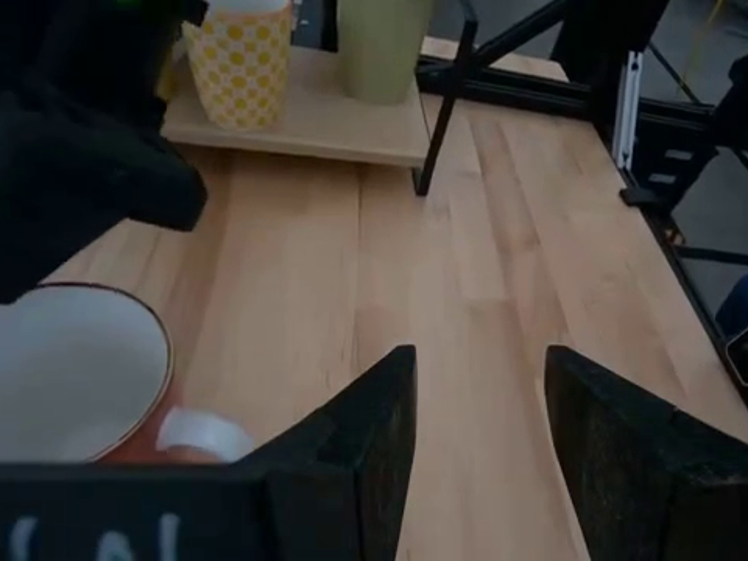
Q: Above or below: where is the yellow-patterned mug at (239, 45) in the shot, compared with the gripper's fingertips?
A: above
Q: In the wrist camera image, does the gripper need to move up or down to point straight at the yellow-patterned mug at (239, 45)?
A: up
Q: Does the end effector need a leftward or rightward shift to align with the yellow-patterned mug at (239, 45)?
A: left
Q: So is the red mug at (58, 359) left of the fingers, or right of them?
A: left
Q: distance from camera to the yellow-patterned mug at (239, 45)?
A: 38.9 centimetres
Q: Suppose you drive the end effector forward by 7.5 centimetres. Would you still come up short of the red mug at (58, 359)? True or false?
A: true
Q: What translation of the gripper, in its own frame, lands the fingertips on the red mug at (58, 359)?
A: left 18.4 centimetres, then down 5.2 centimetres, then forward 10.2 centimetres
